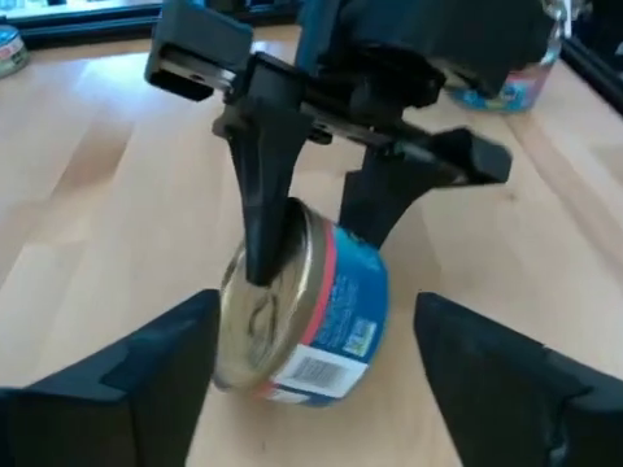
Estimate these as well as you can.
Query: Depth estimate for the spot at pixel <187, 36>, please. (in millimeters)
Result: 149 millimeters
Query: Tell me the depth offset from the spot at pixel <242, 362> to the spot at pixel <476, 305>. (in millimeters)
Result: 76 millimeters
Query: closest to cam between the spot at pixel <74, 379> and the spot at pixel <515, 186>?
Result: The spot at pixel <74, 379>
